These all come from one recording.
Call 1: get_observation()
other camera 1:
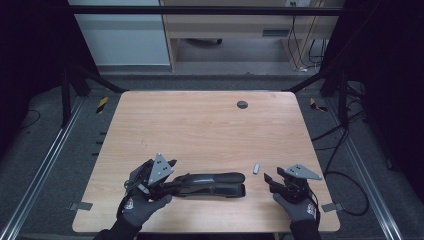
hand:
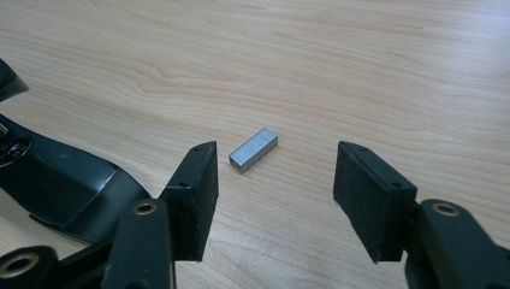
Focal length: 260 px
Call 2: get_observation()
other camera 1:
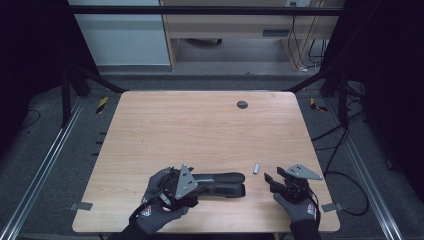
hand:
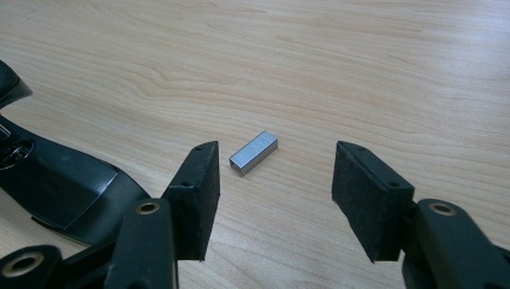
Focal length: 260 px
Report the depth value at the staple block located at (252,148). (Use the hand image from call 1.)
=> It's about 17.6 cm away.
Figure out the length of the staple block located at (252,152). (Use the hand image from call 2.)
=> My estimate is 3.6 cm.
